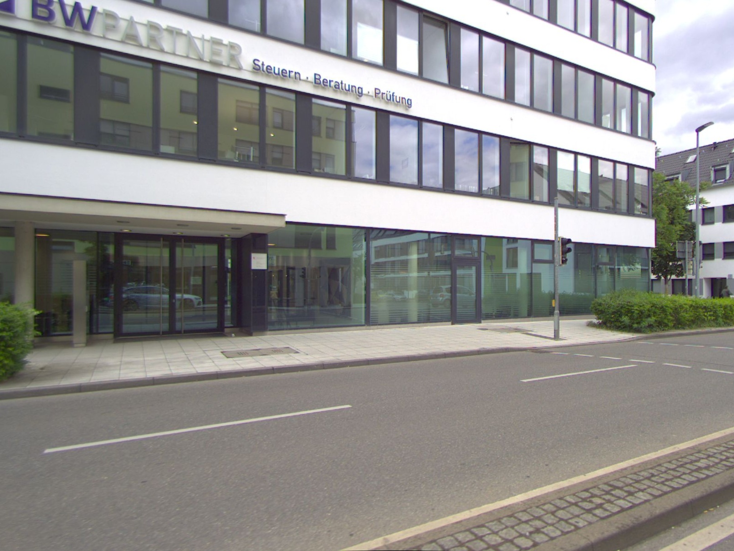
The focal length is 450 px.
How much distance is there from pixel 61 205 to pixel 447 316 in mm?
11659

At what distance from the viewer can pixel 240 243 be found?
14.4 m

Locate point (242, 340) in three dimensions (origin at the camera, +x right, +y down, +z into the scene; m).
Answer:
(-3.36, 1.72, 12.59)

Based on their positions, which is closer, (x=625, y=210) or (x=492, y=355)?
(x=492, y=355)

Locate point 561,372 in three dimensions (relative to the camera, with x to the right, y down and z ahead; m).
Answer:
(3.55, 1.71, 8.00)

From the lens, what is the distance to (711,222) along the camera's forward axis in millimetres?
34276

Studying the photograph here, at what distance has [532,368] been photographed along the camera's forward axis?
8484mm

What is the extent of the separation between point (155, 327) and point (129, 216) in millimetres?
4248

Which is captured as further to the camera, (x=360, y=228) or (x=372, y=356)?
(x=360, y=228)

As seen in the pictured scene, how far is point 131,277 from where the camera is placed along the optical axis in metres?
13.2

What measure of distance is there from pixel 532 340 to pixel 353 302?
3552cm

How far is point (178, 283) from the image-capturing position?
13562 mm

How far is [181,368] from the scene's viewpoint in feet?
29.7

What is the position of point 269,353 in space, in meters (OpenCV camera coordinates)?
(-2.23, 1.73, 10.57)

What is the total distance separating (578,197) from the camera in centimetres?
2042

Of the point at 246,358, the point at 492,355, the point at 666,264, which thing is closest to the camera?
the point at 246,358

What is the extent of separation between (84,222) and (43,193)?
5.37 ft

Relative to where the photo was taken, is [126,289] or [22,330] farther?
[126,289]

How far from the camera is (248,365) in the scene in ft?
30.5

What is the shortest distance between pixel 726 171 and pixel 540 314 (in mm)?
24917

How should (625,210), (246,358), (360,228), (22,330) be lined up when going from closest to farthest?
(22,330) → (246,358) → (360,228) → (625,210)

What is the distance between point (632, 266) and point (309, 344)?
52548 millimetres

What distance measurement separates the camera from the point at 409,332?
46.9ft
